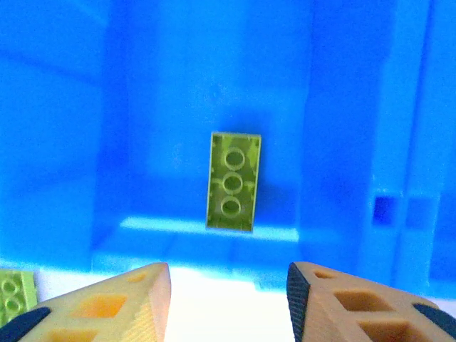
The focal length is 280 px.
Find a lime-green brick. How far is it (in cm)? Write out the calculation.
Location: (235, 152)
Endpoints: (229, 229), (236, 133)
Apparent span = sqrt((236 - 229)^2 + (229 - 133)^2) = 96 px
Physical span ≈ 6.3 cm
Distance = focal length * physical span / apparent span = 280 * 6.3 / 96 = 18.4 cm
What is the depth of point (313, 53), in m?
0.19
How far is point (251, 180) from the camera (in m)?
0.18
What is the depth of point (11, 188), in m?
0.12
